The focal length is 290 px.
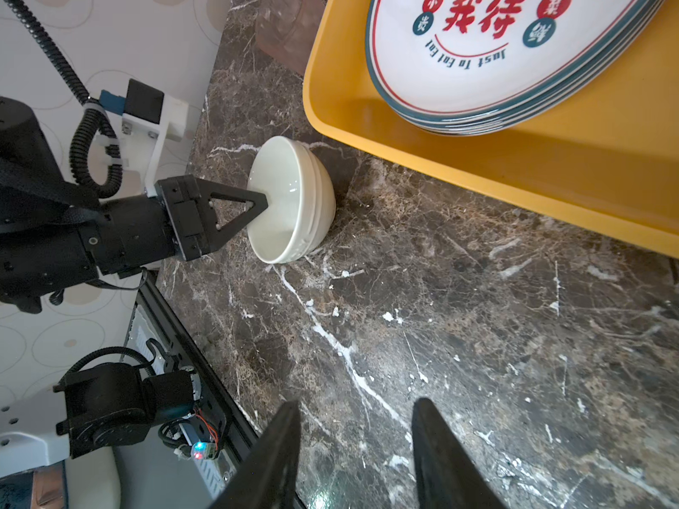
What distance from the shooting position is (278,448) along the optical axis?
73mm

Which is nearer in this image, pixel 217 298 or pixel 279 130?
pixel 279 130

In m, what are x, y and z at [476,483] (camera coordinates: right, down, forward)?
(0.030, 0.046, 0.060)

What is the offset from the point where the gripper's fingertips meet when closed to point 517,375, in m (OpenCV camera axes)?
(0.122, 0.031, 0.100)

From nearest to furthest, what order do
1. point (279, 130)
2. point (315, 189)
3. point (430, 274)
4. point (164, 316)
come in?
point (430, 274)
point (315, 189)
point (279, 130)
point (164, 316)

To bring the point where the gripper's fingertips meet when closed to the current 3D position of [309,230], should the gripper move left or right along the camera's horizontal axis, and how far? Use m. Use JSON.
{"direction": "left", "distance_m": 0.032}

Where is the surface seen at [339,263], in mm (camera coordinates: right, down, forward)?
(1, 9, 306)

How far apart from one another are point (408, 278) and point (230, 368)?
0.987 ft

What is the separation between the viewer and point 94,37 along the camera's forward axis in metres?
0.47

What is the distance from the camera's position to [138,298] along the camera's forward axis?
64.8 cm

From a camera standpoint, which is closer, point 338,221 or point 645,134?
point 645,134

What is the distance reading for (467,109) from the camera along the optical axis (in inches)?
7.39

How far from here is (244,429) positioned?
0.38 m

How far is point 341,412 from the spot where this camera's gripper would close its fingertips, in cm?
21.8

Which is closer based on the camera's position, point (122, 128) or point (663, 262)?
point (663, 262)

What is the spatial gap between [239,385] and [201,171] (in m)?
0.35

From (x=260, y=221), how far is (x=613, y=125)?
309 mm

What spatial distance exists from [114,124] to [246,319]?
0.25 metres

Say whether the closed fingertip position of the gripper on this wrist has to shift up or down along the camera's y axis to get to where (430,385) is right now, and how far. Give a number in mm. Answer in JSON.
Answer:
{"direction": "down", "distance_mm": 53}

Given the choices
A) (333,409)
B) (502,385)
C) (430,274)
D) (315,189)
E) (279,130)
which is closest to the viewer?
(502,385)

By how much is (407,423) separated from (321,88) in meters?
0.29

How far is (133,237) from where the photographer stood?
242 mm

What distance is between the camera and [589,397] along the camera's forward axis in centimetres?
17.0

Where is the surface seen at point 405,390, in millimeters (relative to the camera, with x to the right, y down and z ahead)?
(59, 111, 247)

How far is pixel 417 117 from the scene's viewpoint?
0.21 m

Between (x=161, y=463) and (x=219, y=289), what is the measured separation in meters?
0.32

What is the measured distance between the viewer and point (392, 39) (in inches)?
9.64
